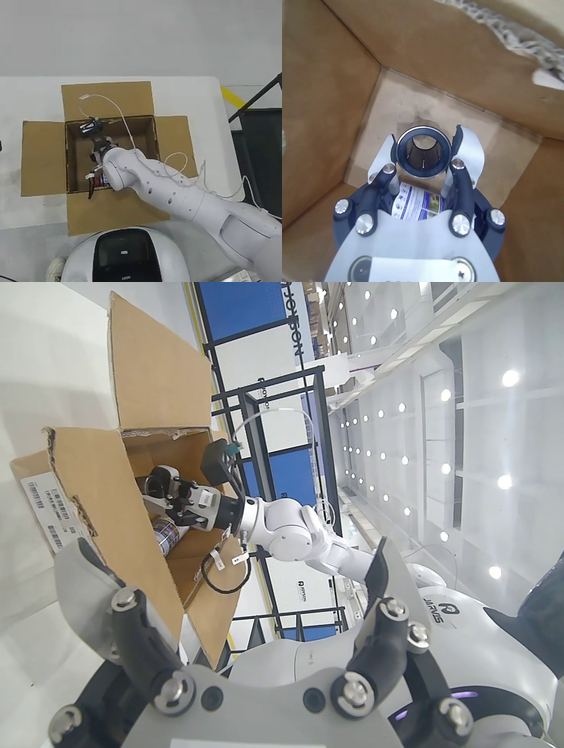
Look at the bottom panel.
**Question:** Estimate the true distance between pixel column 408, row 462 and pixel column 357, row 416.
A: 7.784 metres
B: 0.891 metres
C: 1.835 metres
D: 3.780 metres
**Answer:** C

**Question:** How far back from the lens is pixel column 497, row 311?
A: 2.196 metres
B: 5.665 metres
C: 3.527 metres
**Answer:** C

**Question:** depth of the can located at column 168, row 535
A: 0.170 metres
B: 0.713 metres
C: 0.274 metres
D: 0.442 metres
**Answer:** D

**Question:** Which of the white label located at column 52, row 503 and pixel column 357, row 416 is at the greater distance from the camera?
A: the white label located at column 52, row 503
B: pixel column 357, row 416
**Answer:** B

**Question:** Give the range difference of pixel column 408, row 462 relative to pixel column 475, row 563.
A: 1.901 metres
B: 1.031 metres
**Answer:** B

